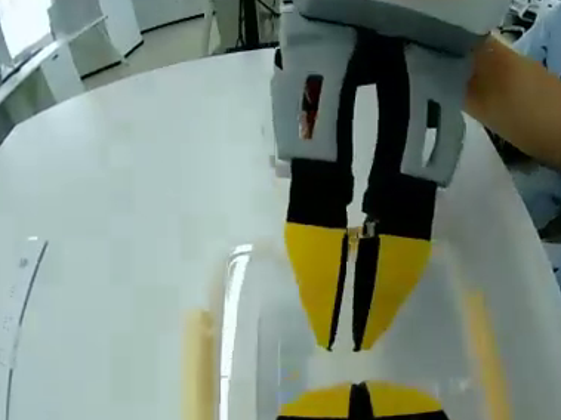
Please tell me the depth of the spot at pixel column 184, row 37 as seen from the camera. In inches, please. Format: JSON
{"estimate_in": 126.0}

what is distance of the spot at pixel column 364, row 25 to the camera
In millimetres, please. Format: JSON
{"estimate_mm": 101}

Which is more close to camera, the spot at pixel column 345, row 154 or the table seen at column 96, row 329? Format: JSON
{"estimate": "spot at pixel column 345, row 154"}

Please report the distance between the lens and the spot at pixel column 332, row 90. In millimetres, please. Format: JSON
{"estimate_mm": 108}

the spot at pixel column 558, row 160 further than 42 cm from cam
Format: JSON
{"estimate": false}

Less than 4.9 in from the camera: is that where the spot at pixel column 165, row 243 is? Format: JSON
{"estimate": false}

